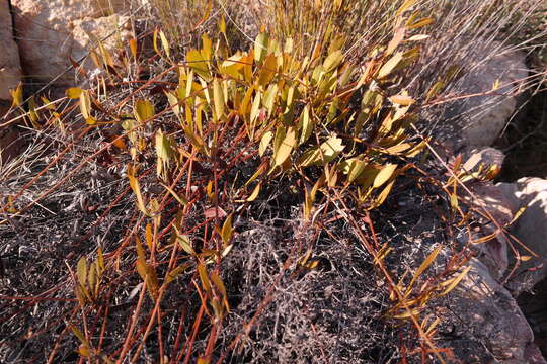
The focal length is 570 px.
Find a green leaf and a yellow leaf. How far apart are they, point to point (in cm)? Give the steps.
Green leaf: at (285, 148), depth ≈ 78.2 cm
Yellow leaf: at (136, 189), depth ≈ 71.9 cm
Gap across the image ≈ 19.8 cm
Depth gap = 78.2 - 71.9 = 6.3 cm
Straight-line distance = sqrt(gap across the image^2 + depth gap^2) = sqrt(19.8^2 + 6.3^2) = 20.8 cm
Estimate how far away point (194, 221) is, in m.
0.85
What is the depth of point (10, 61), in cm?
114.3
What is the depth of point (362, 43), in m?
1.03
